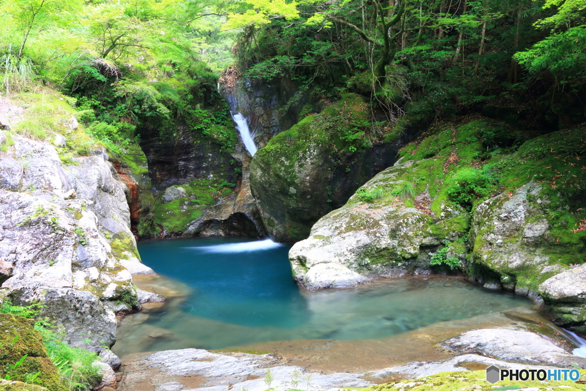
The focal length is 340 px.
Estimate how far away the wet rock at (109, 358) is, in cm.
446.5
